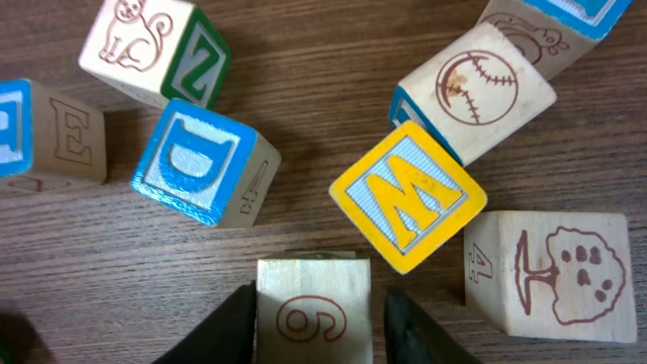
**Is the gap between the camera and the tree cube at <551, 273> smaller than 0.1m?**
Yes

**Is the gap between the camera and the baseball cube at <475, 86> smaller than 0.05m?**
No

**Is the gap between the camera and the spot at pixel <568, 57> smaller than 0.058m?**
No

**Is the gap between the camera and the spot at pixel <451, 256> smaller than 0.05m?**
No

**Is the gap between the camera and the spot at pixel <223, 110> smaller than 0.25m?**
Yes

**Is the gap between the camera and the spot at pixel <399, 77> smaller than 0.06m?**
No

